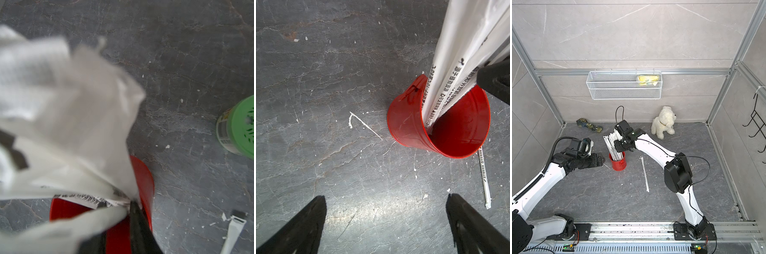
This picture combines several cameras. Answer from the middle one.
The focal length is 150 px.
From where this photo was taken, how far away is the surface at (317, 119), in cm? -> The camera is 22.4 centimeters from the surface at (317, 119).
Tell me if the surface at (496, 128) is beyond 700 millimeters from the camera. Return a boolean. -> False
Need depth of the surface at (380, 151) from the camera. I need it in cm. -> That's 24.9 centimeters.
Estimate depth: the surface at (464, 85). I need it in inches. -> 5.3 inches from the camera.
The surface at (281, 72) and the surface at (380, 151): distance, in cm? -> It comes to 18.4 centimeters.
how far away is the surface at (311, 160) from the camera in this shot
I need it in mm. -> Somewhere near 220 millimeters.
